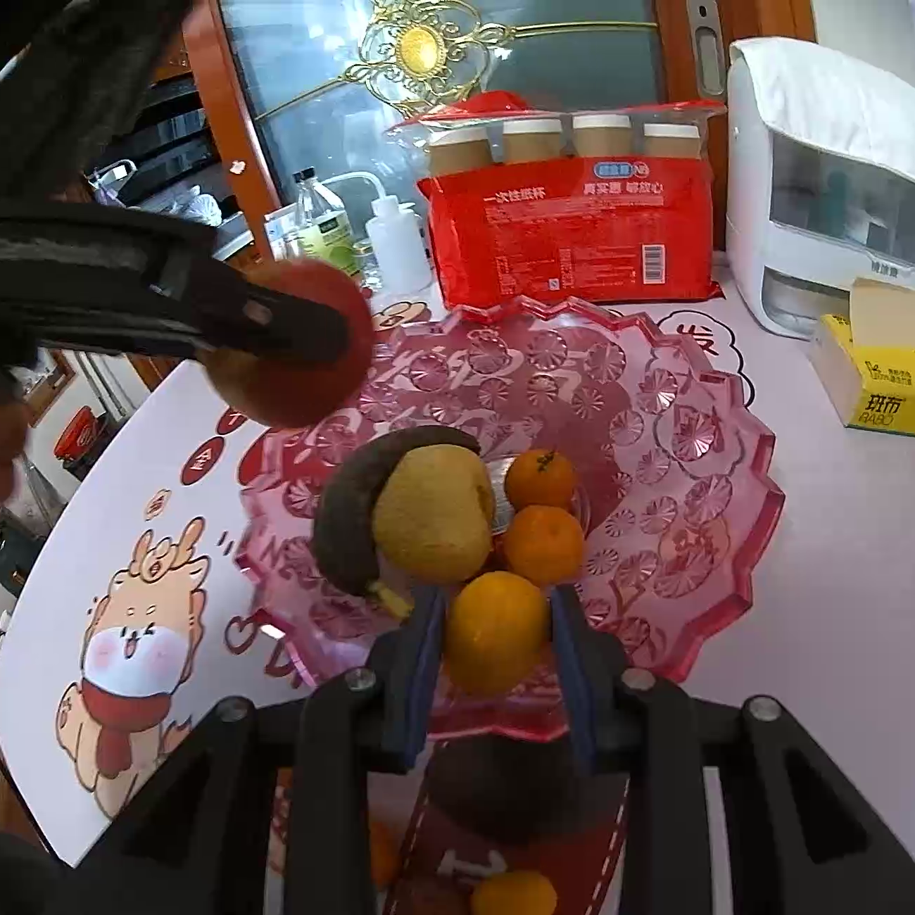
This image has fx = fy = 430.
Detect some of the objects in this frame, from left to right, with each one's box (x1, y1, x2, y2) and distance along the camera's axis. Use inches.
- pink plastic fruit bowl: [236, 298, 784, 740]; 8.1 in
- clear bottle: [286, 168, 358, 276]; 18.3 in
- clear bottle: [353, 239, 382, 292]; 19.8 in
- yellow pear: [372, 444, 494, 584]; 7.3 in
- red paper cup package: [395, 92, 724, 308]; 12.5 in

